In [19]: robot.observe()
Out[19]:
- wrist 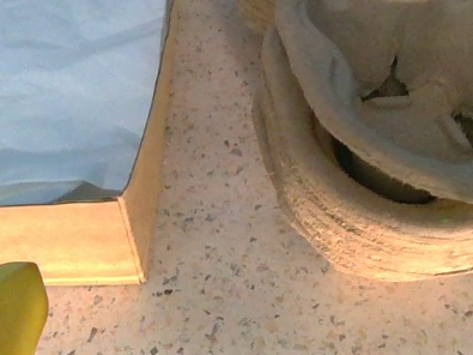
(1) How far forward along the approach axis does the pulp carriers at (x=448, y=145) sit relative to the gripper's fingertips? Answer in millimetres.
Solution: approx. 81 millimeters
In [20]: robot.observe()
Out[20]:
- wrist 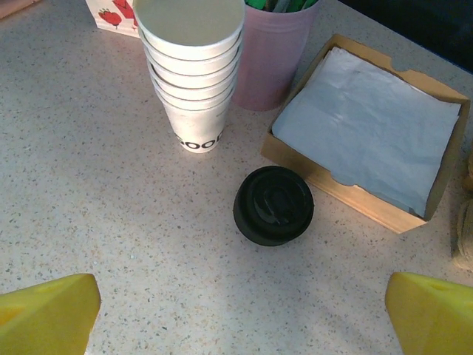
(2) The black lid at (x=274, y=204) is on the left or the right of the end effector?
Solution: right
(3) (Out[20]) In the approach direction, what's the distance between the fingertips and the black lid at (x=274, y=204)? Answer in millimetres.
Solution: approx. 205 millimeters
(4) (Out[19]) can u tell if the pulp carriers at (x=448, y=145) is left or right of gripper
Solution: right
